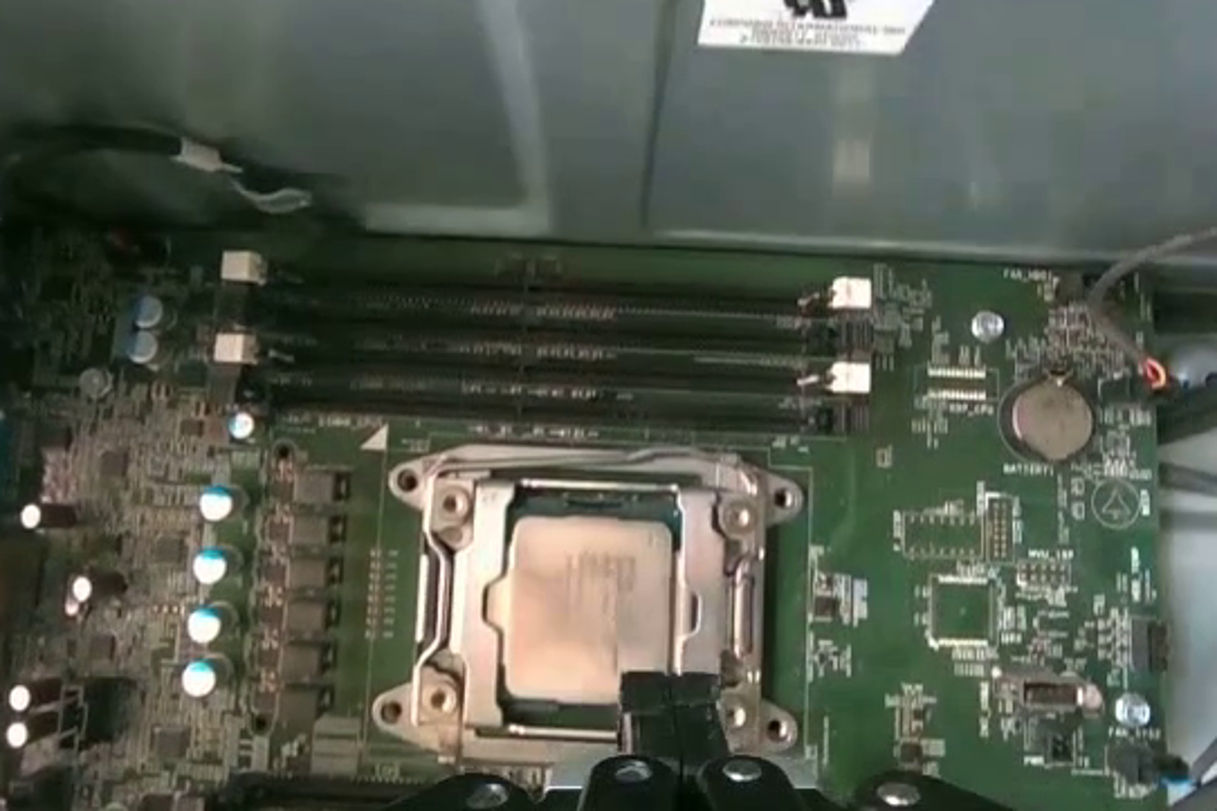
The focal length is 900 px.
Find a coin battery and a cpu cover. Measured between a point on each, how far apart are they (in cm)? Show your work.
Coin battery: at (1049, 416), depth: about 22.1 cm
Cpu cover: at (596, 481), depth: about 21.8 cm
Gap in the image plane: about 11.4 cm
Depth gap = 22.1 - 21.8 = 0.3 cm
Total distance = sqrt(gap in the image plane^2 + depth gap^2) = sqrt(11.4^2 + 0.3^2) = 11.4 cm
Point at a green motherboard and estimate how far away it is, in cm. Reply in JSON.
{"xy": [980, 562], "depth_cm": 22.2}
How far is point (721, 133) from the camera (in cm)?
16.4
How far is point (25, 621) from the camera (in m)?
0.217
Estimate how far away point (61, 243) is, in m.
0.230
